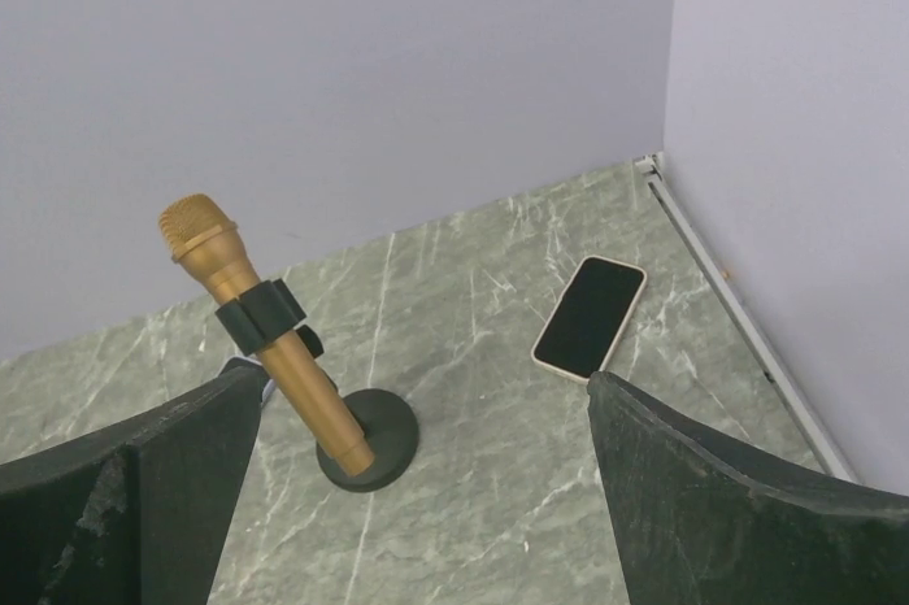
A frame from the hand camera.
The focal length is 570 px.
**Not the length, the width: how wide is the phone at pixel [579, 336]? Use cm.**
roughly 7.5 centimetres

